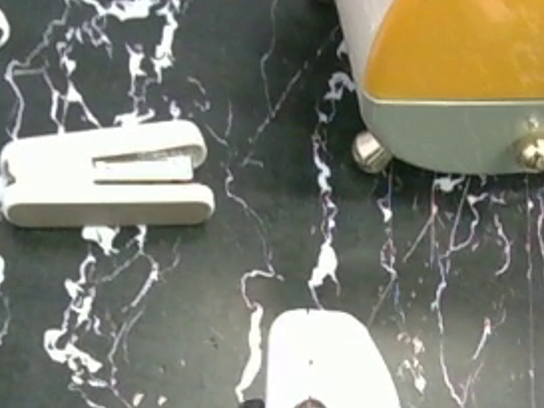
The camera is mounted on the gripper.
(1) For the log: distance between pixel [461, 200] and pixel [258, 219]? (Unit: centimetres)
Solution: Roughly 12.8 cm
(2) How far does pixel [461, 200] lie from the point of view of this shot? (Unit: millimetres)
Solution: Roughly 524 mm
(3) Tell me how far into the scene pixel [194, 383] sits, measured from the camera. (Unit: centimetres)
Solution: Roughly 43.9 cm
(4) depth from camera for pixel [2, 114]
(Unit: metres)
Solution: Roughly 0.493 m
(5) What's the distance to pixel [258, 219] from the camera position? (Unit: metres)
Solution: Roughly 0.491 m
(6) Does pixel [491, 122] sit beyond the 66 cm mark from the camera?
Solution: No
